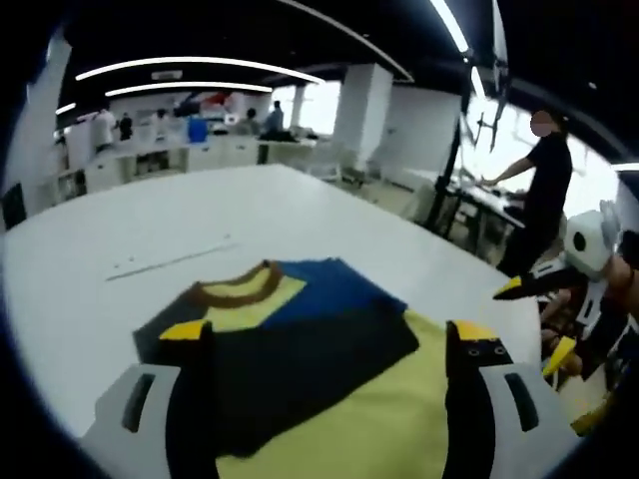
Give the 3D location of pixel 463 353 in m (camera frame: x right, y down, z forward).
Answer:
(0.057, 0.049, 0.065)

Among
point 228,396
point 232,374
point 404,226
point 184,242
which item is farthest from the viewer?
point 404,226

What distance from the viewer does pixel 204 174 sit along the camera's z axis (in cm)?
71.9

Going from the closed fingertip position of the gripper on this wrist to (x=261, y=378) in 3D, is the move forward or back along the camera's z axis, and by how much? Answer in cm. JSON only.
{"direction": "forward", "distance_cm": 3.8}

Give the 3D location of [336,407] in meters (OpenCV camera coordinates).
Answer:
(0.009, 0.160, 0.150)

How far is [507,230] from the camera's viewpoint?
5.002 ft

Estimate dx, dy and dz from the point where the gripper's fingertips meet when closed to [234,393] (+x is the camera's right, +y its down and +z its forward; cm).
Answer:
(-8.3, 9.4, 1.6)

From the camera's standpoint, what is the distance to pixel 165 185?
1.851 ft

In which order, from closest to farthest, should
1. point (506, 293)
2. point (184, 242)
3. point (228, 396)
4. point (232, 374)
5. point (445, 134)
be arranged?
1. point (228, 396)
2. point (232, 374)
3. point (506, 293)
4. point (184, 242)
5. point (445, 134)

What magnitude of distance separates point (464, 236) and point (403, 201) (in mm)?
1555

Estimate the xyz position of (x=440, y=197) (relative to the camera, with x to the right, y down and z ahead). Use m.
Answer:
(0.439, -0.151, 0.735)

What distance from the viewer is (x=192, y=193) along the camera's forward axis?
534 mm

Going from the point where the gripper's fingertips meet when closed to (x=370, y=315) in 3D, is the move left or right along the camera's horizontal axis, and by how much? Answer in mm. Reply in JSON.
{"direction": "right", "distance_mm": 59}

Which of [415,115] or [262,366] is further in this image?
[415,115]

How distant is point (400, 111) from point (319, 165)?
113.34 inches

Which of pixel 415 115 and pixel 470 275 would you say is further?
pixel 415 115

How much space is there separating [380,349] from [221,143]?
225.8cm

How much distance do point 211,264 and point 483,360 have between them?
344 mm

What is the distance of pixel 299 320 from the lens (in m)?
0.24

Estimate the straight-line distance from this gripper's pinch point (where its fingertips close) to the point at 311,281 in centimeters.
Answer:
18.3

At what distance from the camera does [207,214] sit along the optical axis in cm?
43.8

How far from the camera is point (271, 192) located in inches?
24.68

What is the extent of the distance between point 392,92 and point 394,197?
2532 mm

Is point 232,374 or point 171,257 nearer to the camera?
point 232,374

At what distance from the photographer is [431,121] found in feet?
11.52

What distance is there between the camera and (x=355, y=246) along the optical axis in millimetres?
423

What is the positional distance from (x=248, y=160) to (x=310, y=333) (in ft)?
7.47
